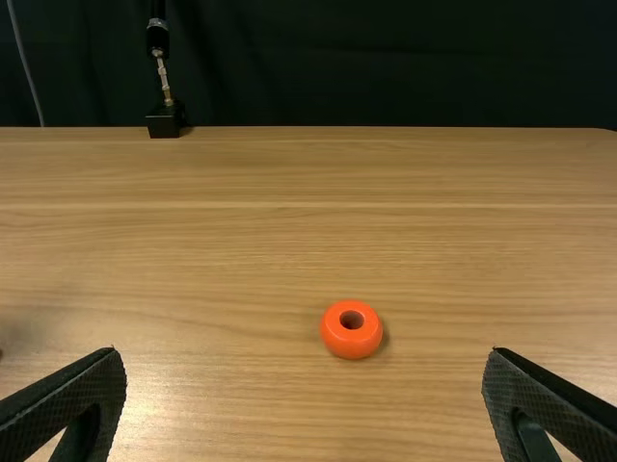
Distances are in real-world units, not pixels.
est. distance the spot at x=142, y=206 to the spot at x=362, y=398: 315 mm
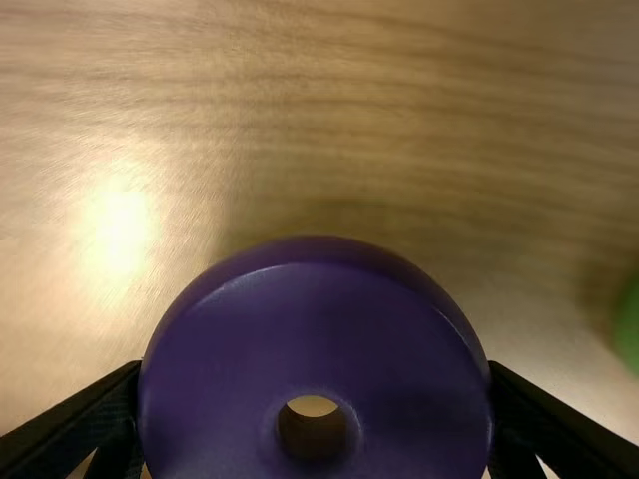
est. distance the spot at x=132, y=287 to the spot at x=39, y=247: 27 mm
